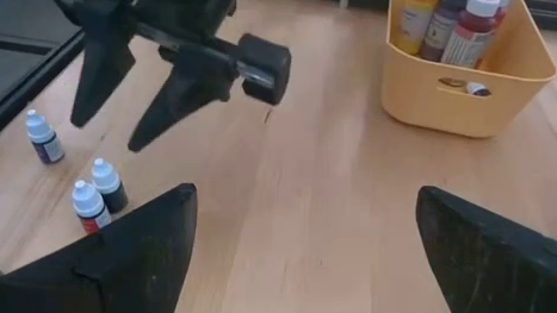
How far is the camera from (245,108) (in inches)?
15.02

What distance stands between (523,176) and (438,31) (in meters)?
0.173

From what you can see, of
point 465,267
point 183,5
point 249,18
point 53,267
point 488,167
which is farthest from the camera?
point 249,18

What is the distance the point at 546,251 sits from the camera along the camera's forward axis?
6.9 cm

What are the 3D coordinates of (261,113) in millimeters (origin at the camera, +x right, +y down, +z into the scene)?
(-16, -42, 377)

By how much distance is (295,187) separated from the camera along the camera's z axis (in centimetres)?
31.5

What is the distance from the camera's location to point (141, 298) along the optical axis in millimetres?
73

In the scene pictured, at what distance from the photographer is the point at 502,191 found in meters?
0.327

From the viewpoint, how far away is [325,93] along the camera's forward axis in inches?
16.05

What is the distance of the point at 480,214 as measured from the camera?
8.7 centimetres

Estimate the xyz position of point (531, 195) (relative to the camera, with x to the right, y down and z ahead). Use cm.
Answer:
(21.1, 3.3, 32.5)

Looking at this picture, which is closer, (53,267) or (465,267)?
(53,267)

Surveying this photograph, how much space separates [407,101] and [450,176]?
75 mm

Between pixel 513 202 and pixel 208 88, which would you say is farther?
pixel 513 202

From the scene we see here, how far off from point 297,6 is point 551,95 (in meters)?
0.336

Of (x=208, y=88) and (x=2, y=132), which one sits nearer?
(x=208, y=88)

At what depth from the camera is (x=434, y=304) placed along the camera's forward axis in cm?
25.3

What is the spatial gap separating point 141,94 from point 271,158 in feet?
0.506

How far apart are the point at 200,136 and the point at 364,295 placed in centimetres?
19.1

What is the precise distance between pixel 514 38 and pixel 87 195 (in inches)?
16.50

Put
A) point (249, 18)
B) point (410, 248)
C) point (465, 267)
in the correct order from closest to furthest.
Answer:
point (465, 267)
point (410, 248)
point (249, 18)

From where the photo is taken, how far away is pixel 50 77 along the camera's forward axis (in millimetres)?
398

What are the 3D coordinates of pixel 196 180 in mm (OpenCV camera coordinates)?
(-66, 19, 312)
